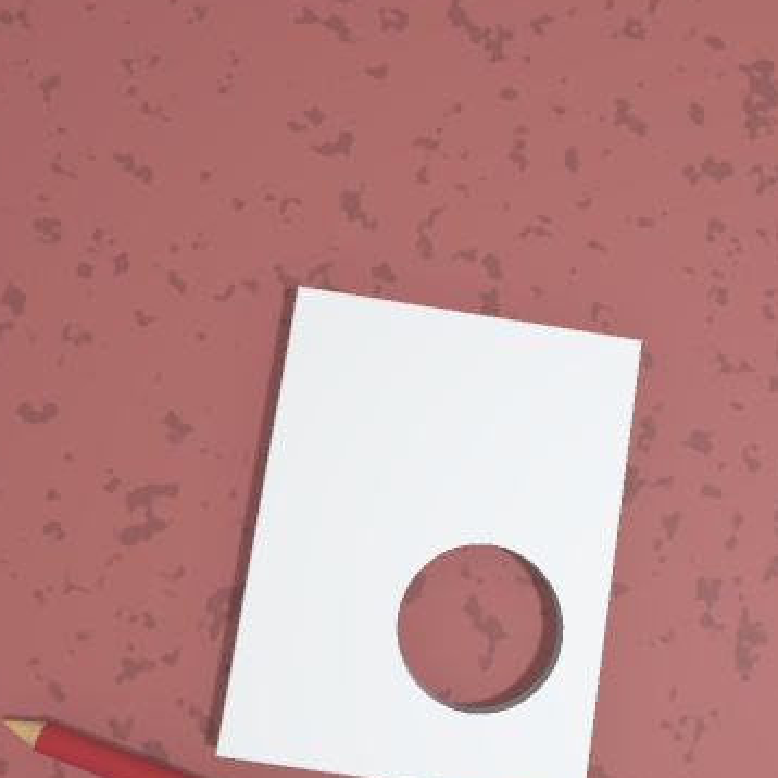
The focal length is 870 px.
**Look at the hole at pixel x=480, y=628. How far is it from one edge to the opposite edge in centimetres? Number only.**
4.7

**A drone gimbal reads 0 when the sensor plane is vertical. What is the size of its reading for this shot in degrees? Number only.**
80

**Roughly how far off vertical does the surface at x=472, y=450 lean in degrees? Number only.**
90

